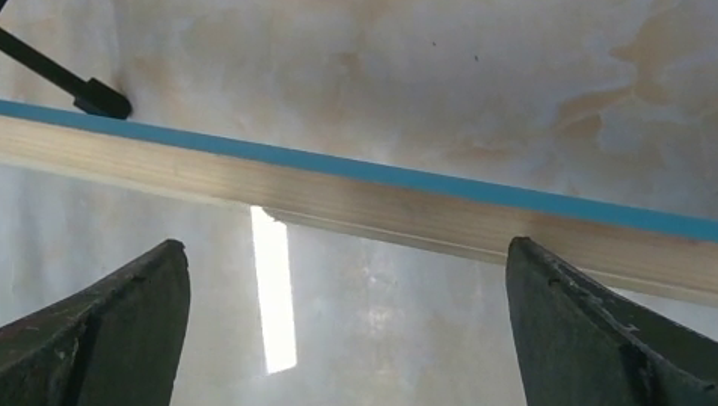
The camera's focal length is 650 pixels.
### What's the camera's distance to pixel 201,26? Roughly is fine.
25 cm, roughly.

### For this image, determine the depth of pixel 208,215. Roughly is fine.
Roughly 27 cm.

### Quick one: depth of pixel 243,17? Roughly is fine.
Maybe 24 cm.

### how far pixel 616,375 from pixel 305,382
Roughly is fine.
I'd say 18 cm.

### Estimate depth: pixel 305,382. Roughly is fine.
I'd estimate 26 cm.

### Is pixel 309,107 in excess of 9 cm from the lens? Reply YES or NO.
YES

